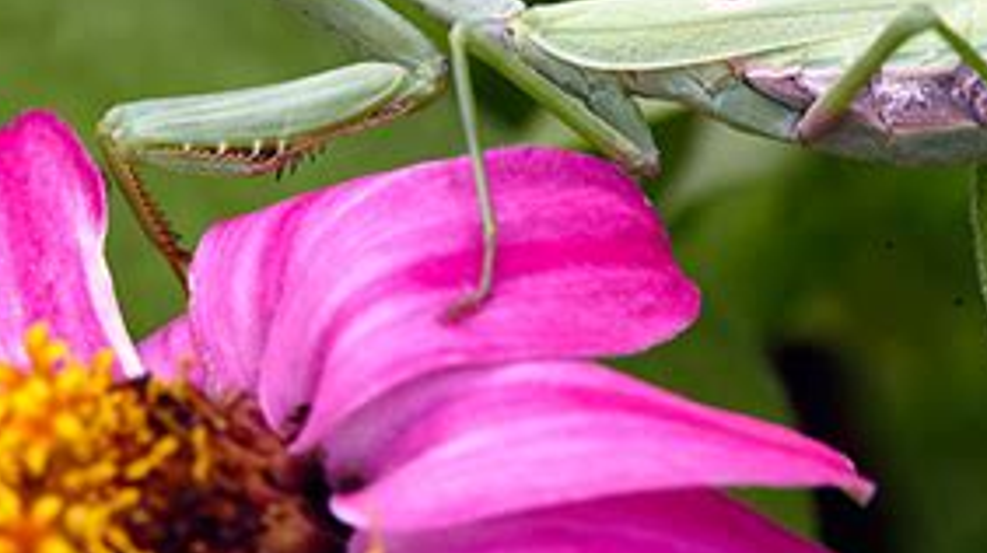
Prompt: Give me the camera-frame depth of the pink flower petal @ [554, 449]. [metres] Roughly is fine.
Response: 0.18

